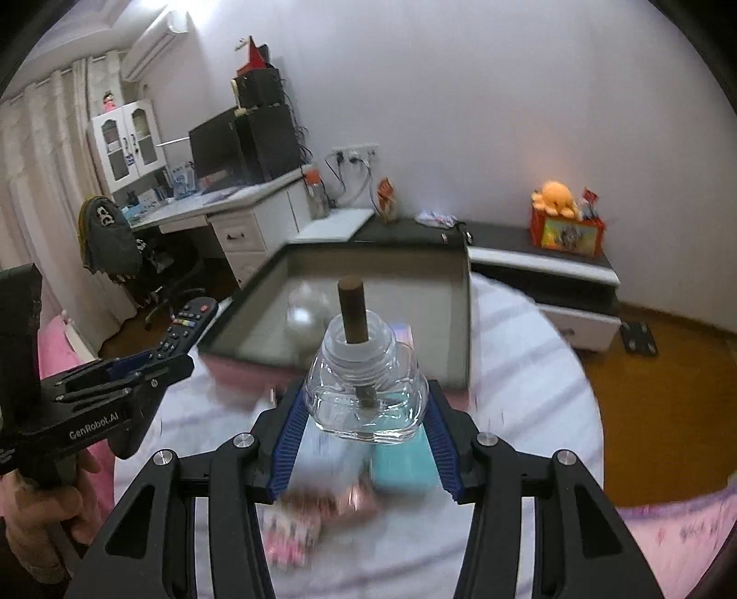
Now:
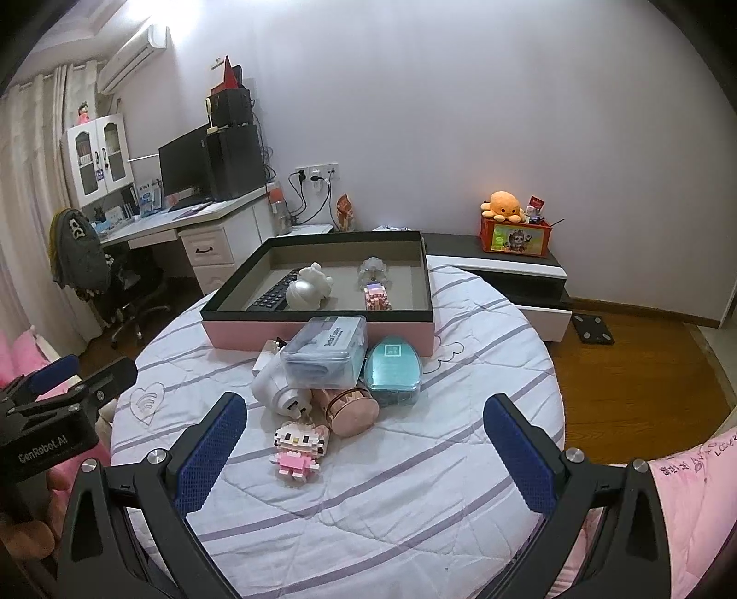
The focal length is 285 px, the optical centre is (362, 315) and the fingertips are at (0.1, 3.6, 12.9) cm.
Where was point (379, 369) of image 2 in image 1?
[389, 455]
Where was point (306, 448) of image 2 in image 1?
[292, 539]
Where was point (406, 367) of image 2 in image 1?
[422, 455]
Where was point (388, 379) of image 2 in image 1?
[398, 472]
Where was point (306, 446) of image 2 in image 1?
[293, 538]
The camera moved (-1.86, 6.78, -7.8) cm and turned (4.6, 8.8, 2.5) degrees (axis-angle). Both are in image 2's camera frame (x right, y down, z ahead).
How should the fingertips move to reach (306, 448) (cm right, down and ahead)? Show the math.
Match in image 1: (292, 539)
Lens distortion: too large to triangulate
Estimated depth ≈ 20.8 cm
Right of the camera ≈ -4.5 cm
Down from the camera ≈ 10.6 cm
From the fingertips = (right, down, depth) - fingertips = (-4.5, 10.6, 20.8) - (0.1, 3.6, 12.9) = (-4.6, 7.0, 7.9) cm
Between the fingers? no
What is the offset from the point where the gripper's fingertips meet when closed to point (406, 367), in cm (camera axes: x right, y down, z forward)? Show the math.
Match in image 1: (422, 455)
Lens distortion: too large to triangulate
Estimated depth ≈ 25.9 cm
Right of the camera = (x - centre x) · depth / focal length = (406 - 362) · 25.9 / 285 = 4.0 cm
Down from the camera = (y - centre y) · depth / focal length = (367 - 315) · 25.9 / 285 = 4.7 cm
From the fingertips = (right, down, depth) - fingertips = (4.0, 4.7, 25.9) - (0.1, 3.6, 12.9) = (3.9, 1.1, 13.0) cm
Between the fingers? no
